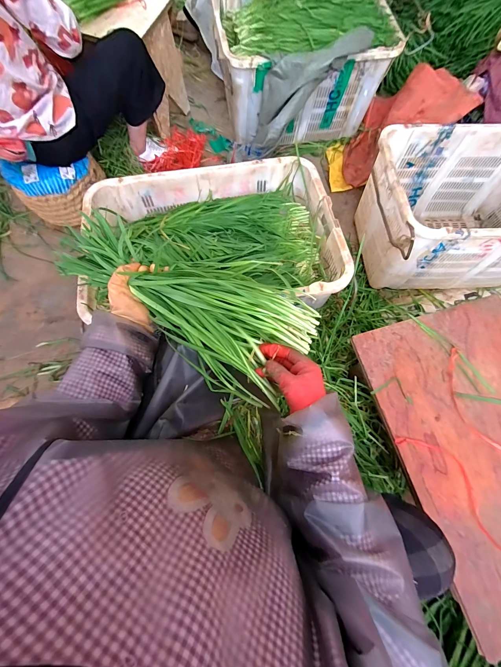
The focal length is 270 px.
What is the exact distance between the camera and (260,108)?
1097 millimetres

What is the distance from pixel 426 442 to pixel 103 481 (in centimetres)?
58.5

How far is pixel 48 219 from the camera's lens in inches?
41.81

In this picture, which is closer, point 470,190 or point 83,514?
point 83,514

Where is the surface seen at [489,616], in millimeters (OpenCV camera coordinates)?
(421, 499, 469)

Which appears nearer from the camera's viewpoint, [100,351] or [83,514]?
[83,514]

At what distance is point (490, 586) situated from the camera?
479 mm

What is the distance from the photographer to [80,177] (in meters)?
0.964

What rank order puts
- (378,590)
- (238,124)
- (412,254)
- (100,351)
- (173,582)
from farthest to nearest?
(238,124) > (412,254) > (100,351) > (378,590) > (173,582)

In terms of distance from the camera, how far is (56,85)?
0.775 metres

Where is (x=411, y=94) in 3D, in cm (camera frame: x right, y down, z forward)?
(72.9, -108.5, 120.6)

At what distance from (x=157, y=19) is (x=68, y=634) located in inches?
62.25

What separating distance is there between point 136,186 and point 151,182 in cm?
4.8

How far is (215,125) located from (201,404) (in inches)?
59.40

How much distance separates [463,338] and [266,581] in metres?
0.644

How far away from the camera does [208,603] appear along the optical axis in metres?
0.193

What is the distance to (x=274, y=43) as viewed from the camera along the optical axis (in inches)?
37.17

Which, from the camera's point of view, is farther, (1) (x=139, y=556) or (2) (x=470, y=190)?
(2) (x=470, y=190)

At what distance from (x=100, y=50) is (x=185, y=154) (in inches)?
15.50

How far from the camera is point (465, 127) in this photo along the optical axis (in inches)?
36.52

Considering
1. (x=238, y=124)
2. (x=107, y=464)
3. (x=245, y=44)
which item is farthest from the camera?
(x=238, y=124)

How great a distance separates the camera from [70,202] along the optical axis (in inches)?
39.33

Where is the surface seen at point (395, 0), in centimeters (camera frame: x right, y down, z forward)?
(84.3, -193.6, 154.9)
